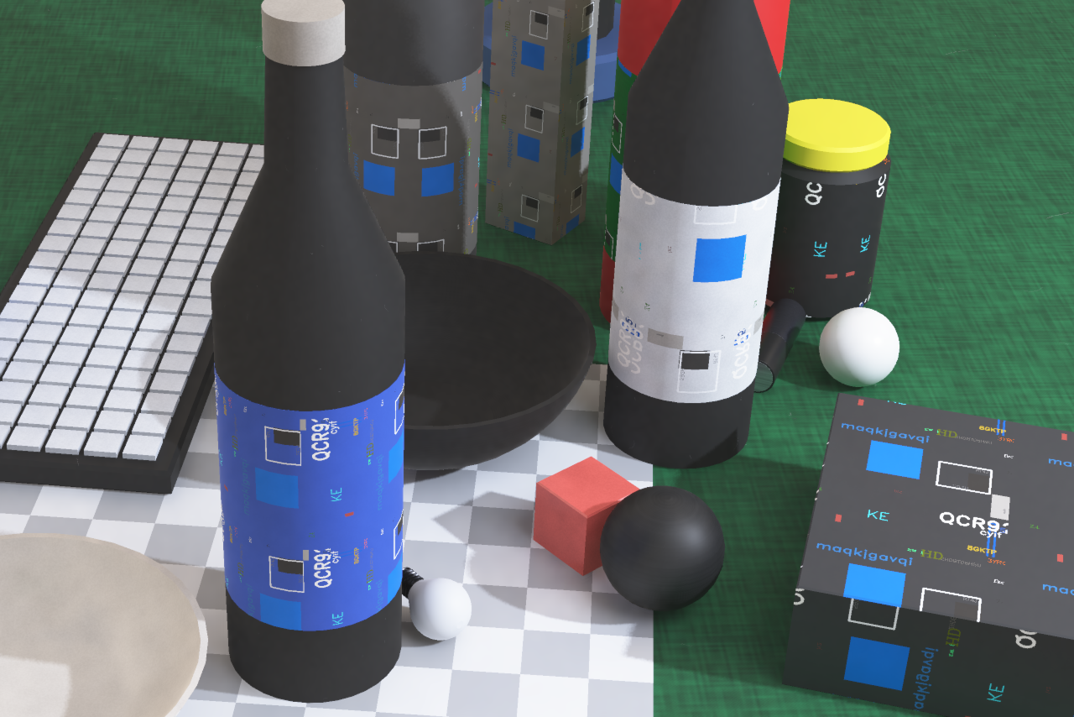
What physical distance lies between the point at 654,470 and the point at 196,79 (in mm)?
532

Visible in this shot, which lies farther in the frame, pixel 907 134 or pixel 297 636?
pixel 907 134

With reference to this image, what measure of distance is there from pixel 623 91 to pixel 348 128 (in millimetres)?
147

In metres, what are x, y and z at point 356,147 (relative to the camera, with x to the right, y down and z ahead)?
(-0.096, -0.112, 1.054)

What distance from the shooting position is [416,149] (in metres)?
1.042

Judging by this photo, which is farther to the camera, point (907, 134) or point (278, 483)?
point (907, 134)

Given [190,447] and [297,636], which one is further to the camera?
[190,447]

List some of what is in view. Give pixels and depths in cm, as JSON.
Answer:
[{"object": "keyboard", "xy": [118, 313], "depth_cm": 107.2}, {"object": "jar", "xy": [829, 206], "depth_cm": 108.8}]

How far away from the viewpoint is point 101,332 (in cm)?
105.5

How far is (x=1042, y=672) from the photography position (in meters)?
0.833

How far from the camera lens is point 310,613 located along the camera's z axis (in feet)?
2.689

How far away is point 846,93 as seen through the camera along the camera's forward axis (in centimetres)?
139.9

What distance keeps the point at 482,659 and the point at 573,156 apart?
1.310 feet

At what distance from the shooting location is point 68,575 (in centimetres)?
87.1

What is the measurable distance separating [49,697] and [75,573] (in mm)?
60

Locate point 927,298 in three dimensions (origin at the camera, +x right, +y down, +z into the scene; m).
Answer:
(0.229, -0.035, 1.162)

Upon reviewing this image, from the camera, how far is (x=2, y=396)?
1000mm

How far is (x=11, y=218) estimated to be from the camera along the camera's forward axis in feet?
3.912
